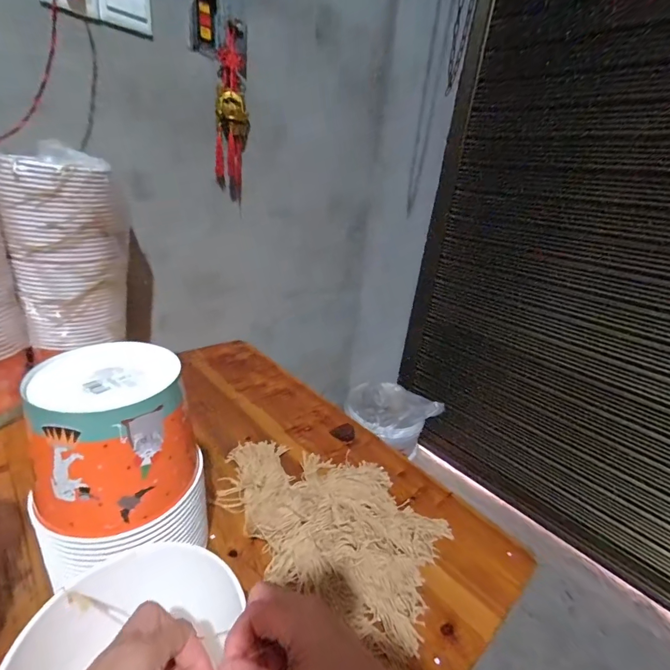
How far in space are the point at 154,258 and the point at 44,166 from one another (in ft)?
1.18

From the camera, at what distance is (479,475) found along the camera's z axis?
155.0cm

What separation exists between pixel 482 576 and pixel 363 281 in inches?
40.36

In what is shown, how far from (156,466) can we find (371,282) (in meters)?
1.14

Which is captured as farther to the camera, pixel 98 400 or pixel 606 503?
pixel 606 503

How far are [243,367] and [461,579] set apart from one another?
0.64 m

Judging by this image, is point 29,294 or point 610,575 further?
point 610,575

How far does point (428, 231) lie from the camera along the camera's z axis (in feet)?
5.02

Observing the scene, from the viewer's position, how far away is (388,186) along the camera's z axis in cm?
140.3

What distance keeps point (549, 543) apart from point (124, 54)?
1.94m

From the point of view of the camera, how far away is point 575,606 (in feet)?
3.62

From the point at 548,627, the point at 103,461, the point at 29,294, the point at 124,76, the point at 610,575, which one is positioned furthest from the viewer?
the point at 610,575

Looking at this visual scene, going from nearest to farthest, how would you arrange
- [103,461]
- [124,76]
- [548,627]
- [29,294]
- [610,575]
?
[103,461] → [29,294] → [124,76] → [548,627] → [610,575]

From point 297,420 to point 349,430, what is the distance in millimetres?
121

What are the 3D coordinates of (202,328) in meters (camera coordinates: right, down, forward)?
(-0.398, -0.021, 1.084)

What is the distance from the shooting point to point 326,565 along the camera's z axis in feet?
1.46

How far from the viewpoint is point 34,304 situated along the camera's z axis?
1.992 feet

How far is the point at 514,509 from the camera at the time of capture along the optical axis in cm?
147.6

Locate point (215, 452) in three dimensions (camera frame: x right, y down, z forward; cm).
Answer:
(-21.9, 21.4, 66.1)

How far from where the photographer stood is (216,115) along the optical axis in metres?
0.81

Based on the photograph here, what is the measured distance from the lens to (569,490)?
1320 mm

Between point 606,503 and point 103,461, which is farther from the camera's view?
point 606,503

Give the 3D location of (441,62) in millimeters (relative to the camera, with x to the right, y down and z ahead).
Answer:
(351, -894, 1188)
